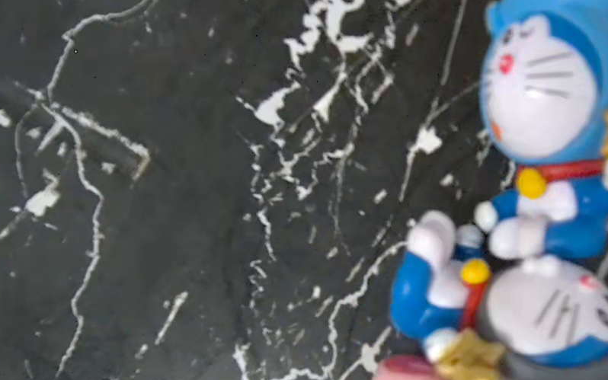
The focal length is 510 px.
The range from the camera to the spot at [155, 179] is 0.13 metres.
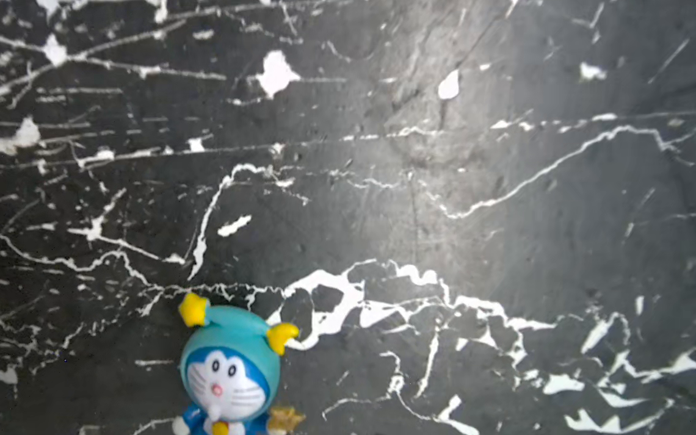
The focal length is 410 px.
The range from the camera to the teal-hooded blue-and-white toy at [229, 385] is 0.11 metres.
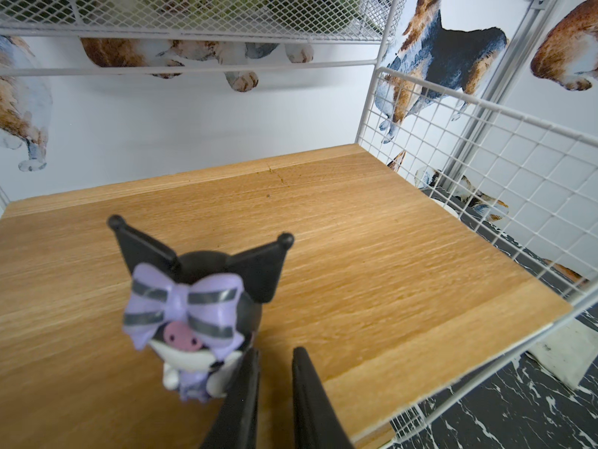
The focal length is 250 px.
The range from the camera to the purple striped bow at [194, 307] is 0.06 metres.
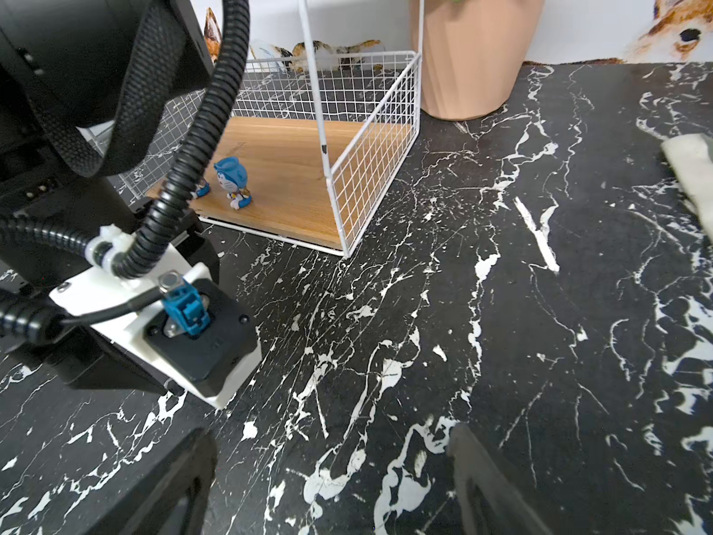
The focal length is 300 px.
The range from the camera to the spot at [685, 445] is 0.16 metres.
